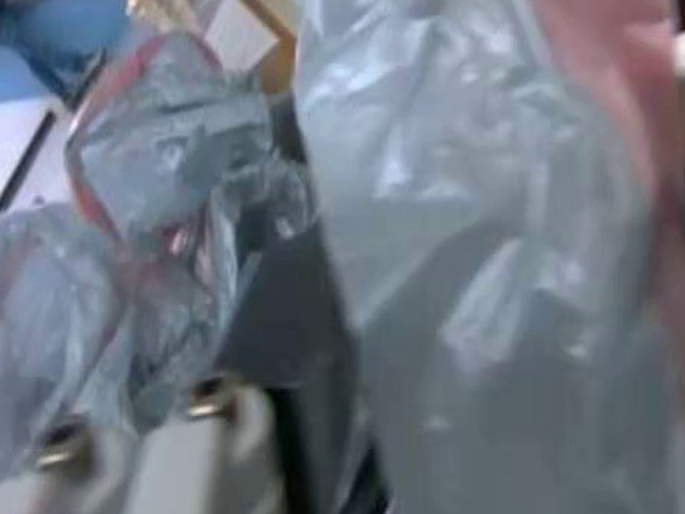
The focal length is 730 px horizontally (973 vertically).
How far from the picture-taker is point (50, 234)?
1004 mm

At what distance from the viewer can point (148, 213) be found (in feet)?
3.349

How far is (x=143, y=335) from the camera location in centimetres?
95.6

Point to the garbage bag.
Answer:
(511, 210)

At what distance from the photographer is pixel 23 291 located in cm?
99.2

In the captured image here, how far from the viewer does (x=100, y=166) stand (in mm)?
965

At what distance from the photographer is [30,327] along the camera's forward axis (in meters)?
0.973

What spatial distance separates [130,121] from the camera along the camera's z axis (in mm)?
1005
